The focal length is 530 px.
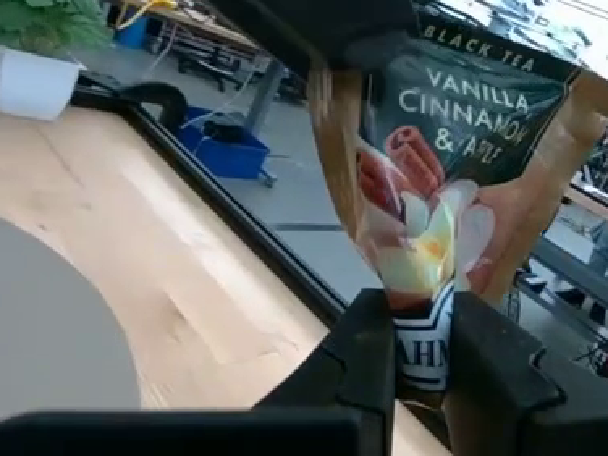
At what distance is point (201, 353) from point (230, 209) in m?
0.21

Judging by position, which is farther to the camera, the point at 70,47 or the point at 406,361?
the point at 70,47

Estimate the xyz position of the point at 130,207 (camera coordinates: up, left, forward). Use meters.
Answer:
(0.018, 0.152, 0.480)

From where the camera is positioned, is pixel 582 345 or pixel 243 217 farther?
pixel 582 345

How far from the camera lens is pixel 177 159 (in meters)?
0.60

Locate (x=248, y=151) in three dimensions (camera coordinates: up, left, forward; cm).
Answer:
(41.9, 29.4, 287.6)

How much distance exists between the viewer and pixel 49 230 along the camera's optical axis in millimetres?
404

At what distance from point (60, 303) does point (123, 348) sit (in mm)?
51

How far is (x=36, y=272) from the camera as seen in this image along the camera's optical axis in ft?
1.17

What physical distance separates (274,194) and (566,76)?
112.37 inches

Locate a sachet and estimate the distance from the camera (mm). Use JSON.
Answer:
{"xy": [450, 162], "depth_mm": 104}

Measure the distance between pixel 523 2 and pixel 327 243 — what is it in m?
3.10

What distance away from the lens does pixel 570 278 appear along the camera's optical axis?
7.625ft

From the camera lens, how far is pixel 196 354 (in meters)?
0.34

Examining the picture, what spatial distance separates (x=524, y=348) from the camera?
7.2 centimetres

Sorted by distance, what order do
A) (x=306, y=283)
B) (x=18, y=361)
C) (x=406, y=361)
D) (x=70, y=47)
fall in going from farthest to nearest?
(x=70, y=47) > (x=306, y=283) > (x=18, y=361) > (x=406, y=361)

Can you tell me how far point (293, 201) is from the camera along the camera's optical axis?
2.97m

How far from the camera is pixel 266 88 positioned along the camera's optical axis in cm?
315.4
